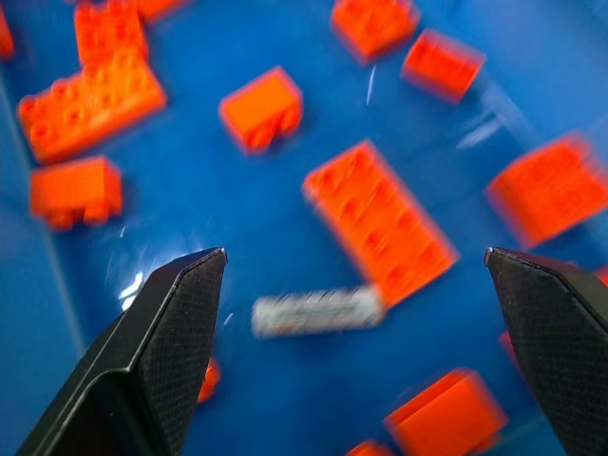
sensor-to-battery at [315, 310] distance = 14.1 centimeters.
camera depth of pixel [572, 372] = 6.9 centimeters.
depth of pixel [272, 275] = 15.4 centimeters.
true distance pixel [105, 124] to the battery at [315, 310] = 13.2 centimeters.
